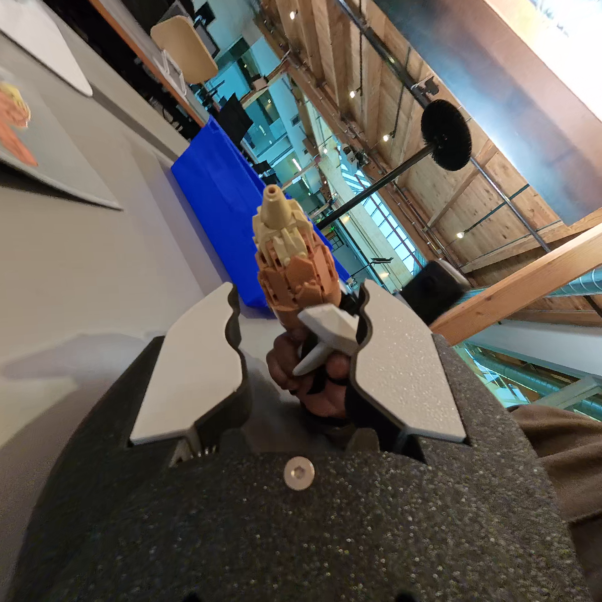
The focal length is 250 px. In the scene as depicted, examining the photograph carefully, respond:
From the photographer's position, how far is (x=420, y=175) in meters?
4.894

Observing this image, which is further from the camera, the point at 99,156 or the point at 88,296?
the point at 99,156

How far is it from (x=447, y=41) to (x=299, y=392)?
115.52 inches

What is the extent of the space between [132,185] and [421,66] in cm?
456.2

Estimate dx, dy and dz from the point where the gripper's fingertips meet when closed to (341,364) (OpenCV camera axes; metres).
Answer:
(0.030, 0.054, 0.033)

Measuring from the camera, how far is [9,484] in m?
0.088

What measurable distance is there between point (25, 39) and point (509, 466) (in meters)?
0.471

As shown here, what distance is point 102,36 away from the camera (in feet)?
4.428

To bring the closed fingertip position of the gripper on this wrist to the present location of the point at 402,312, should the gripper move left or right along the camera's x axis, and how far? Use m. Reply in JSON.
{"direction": "right", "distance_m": 0.041}

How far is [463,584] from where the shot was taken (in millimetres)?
38

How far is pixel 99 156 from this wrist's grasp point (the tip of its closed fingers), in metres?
0.265

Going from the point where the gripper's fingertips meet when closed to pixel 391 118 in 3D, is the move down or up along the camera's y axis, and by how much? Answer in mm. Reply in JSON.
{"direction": "up", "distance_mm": 3401}

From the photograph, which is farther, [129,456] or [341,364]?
[341,364]

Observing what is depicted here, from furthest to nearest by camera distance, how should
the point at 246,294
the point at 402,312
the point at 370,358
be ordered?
1. the point at 246,294
2. the point at 402,312
3. the point at 370,358

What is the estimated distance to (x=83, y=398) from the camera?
0.401 feet

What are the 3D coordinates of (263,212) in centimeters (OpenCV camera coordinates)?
(-1.9, -4.4, 12.7)

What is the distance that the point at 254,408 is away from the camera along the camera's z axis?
23.9 centimetres

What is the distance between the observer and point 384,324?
3.71 inches

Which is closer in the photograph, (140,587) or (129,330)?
(140,587)

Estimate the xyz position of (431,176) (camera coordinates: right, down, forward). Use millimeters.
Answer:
(2383, -2263, 4597)

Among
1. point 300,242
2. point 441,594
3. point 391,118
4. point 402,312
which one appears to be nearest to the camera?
point 441,594

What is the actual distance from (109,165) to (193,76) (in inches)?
76.87

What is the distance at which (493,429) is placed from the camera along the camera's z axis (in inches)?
2.41

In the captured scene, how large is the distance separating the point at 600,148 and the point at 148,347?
2.799 m

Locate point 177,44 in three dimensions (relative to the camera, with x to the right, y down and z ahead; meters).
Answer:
(-0.711, -1.481, 1.459)

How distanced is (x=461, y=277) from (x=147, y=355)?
244 millimetres

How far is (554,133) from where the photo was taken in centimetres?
178.0
